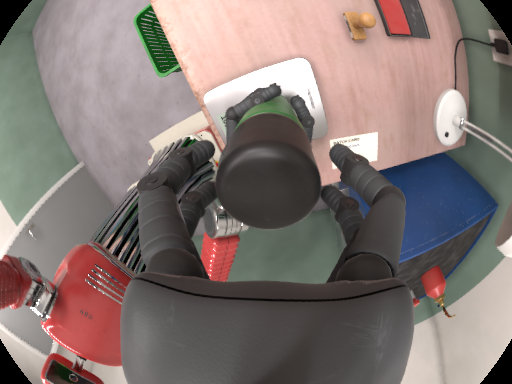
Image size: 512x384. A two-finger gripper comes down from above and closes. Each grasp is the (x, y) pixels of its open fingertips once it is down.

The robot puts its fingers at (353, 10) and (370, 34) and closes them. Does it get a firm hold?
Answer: Yes

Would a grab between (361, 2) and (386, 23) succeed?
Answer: No

